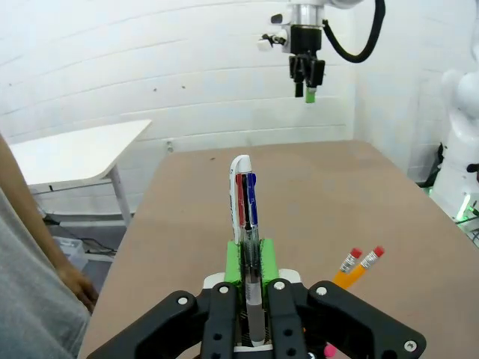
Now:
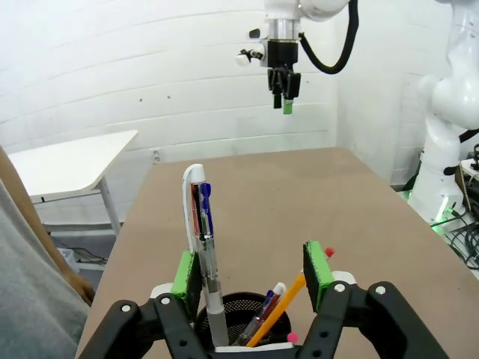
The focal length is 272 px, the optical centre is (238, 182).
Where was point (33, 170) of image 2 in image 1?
[42, 158]
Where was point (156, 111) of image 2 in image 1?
[169, 101]
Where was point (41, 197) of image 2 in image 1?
[49, 185]
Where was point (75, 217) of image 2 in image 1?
[85, 207]
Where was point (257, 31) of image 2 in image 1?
[280, 16]
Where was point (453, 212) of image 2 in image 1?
[474, 211]
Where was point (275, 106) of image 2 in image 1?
[297, 95]
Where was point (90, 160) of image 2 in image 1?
[101, 148]
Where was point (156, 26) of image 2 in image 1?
[170, 15]
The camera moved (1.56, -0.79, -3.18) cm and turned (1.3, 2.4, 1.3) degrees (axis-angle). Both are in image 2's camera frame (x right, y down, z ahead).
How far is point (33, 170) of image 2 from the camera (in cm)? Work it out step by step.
Same point in image 1: (42, 158)
Lens distortion: too large to triangulate
Estimated depth: about 85.3 cm
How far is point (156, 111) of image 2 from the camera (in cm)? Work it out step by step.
Same point in image 1: (169, 101)
Lens distortion: too large to triangulate
Estimated depth: about 159.7 cm
